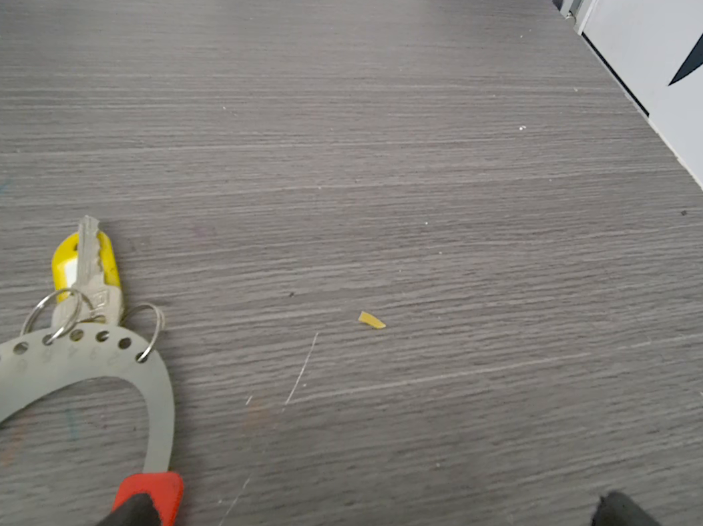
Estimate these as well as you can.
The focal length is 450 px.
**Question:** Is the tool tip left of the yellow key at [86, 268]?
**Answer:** No.

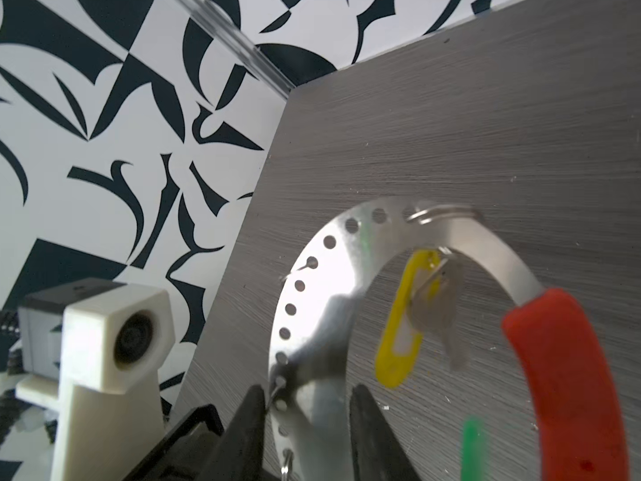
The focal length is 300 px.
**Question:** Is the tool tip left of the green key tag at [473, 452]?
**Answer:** Yes.

